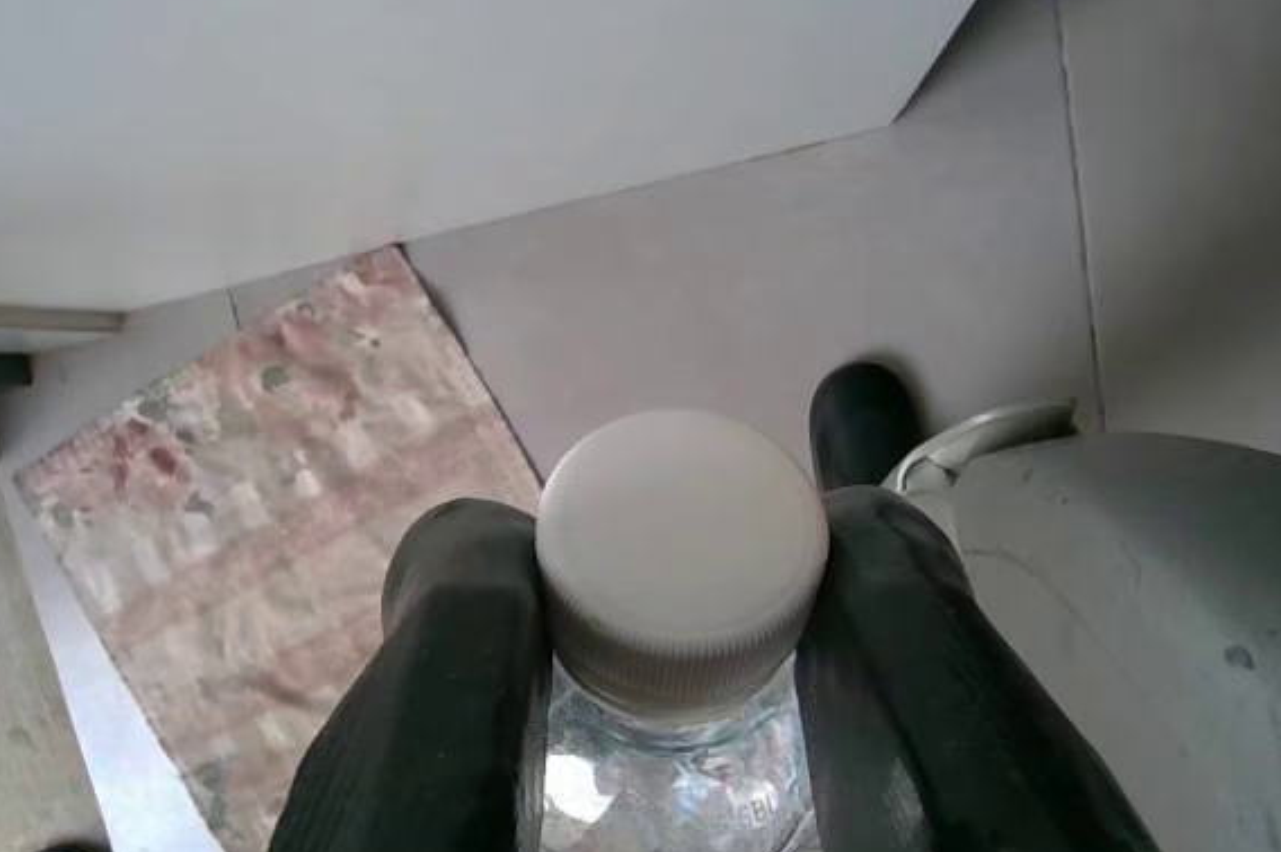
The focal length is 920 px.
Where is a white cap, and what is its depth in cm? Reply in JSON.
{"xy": [682, 537], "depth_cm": 8.3}
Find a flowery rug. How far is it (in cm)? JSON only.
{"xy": [226, 517], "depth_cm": 73.2}
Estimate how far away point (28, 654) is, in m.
0.861
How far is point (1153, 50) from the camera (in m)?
0.558
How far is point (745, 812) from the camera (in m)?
0.109
